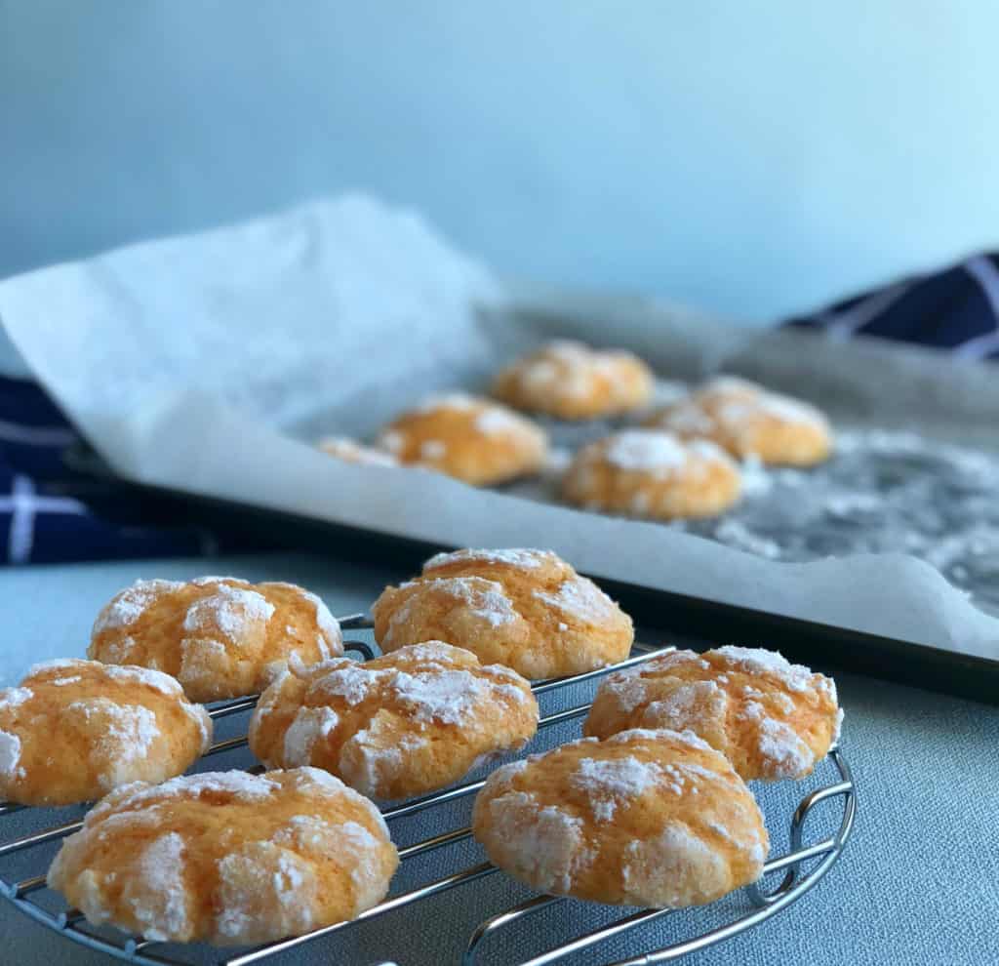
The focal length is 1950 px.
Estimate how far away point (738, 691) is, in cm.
41.7
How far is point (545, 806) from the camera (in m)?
0.373
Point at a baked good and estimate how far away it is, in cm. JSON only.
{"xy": [227, 858], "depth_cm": 35.5}
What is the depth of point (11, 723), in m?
0.402
